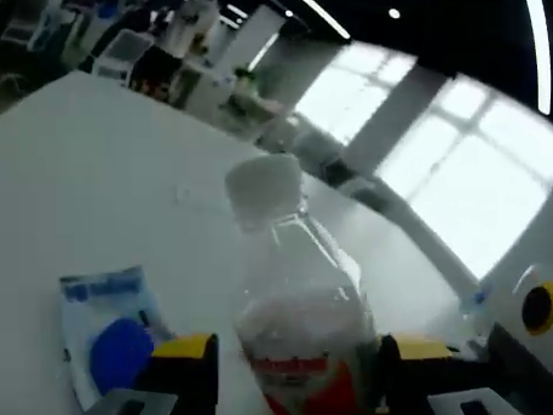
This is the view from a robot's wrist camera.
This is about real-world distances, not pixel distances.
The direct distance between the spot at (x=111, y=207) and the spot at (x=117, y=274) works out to 14.5 centimeters.
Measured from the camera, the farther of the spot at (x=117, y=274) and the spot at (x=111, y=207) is the spot at (x=111, y=207).
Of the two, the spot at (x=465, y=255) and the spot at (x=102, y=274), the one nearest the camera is the spot at (x=102, y=274).
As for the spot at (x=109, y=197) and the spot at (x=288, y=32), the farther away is the spot at (x=288, y=32).
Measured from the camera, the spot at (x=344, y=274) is 8.6 centimeters away.
